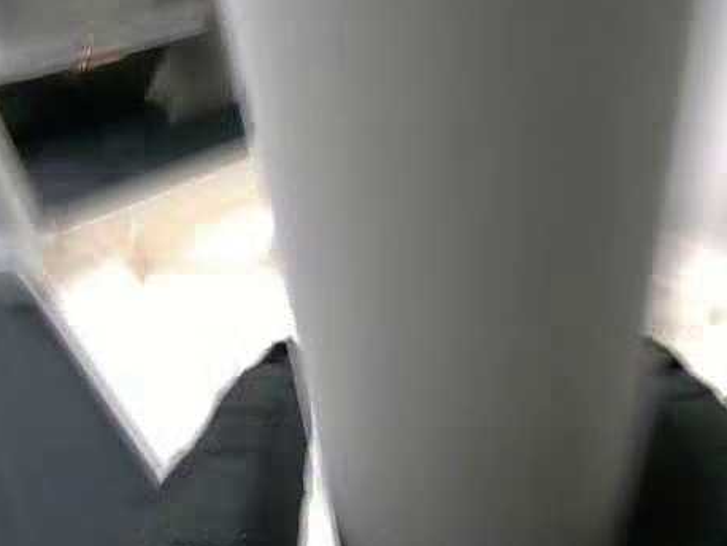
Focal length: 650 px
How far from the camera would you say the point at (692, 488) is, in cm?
Looks like 6.6 centimeters.
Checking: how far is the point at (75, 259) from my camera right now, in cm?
48.4 centimeters, roughly.
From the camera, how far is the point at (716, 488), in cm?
Around 6.4 centimeters.
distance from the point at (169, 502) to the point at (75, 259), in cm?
Roughly 46.7 centimeters in a straight line.
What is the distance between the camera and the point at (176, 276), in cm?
The camera is 45.6 centimeters from the point at (176, 276).
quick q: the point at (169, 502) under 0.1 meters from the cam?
Yep
